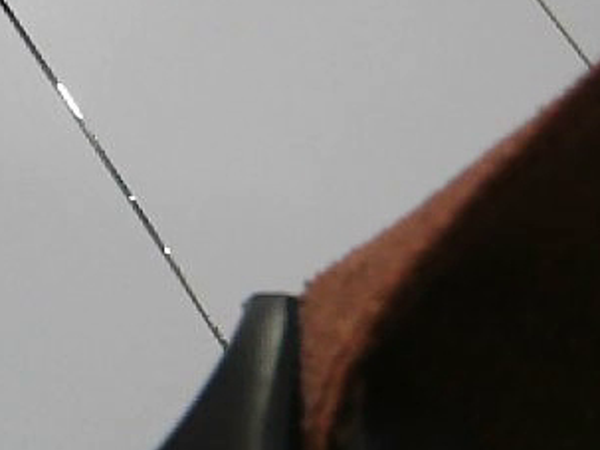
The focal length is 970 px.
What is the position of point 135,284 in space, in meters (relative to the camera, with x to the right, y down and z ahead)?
(-0.111, 0.040, 0.672)

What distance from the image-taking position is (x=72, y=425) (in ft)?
2.151

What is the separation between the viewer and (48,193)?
2.229ft

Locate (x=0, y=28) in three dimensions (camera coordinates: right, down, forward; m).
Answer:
(-0.216, -0.141, 0.697)

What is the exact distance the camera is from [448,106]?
0.700 metres

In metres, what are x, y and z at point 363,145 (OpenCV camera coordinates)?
(0.045, -0.056, 0.693)

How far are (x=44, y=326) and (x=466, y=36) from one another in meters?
0.359

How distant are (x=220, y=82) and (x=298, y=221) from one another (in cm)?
11.4

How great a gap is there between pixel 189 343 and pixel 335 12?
0.258m

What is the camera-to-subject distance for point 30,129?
686 mm

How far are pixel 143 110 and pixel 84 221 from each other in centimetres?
8.8

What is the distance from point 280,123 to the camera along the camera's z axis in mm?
692

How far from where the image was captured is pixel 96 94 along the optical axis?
2.265ft

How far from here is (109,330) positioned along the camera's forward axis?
0.666 meters

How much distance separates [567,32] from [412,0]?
0.115m

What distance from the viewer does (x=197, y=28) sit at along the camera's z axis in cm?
70.1

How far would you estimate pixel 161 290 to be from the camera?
67.2 centimetres
